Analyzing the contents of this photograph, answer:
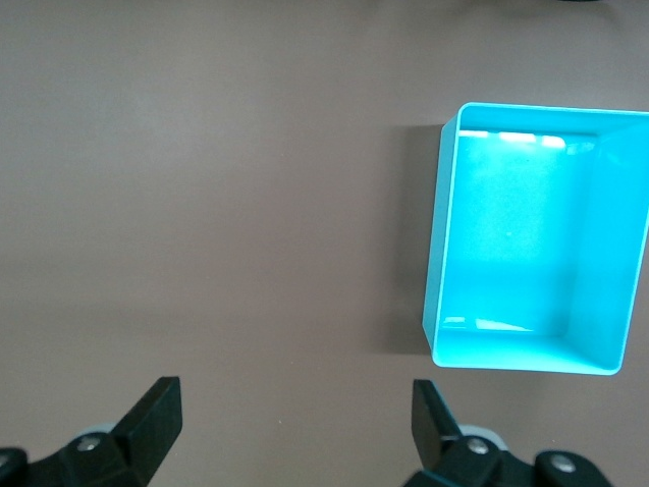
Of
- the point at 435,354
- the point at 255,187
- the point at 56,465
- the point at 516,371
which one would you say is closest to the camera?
the point at 56,465

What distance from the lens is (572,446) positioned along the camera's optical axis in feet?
2.032

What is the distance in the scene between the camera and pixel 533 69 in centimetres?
53.3

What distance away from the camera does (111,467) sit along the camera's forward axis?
0.320 ft

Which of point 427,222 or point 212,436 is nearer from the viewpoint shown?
point 427,222

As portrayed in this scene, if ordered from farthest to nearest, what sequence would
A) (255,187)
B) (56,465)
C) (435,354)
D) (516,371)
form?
(516,371), (255,187), (435,354), (56,465)

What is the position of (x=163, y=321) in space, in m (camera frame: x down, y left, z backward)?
(0.119, 0.245, -0.599)

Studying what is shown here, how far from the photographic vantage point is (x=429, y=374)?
605 millimetres

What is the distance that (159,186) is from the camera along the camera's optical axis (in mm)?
567

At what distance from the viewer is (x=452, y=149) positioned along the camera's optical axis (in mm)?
466

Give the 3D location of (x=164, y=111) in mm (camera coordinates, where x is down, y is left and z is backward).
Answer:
(-185, 224, -550)

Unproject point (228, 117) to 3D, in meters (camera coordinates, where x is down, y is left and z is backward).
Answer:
(-0.176, 0.134, -0.550)

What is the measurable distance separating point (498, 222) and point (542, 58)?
22.9 cm

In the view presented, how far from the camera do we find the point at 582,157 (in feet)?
1.800

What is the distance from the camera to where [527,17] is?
52.3cm

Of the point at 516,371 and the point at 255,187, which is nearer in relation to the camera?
the point at 255,187

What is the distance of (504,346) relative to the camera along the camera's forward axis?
1.781 ft

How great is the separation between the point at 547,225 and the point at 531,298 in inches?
4.29

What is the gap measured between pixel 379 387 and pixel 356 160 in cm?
34.8

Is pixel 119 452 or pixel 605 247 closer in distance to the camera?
pixel 119 452

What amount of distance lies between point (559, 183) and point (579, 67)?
157 millimetres

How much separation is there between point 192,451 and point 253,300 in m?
0.279

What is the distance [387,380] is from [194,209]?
0.390 meters
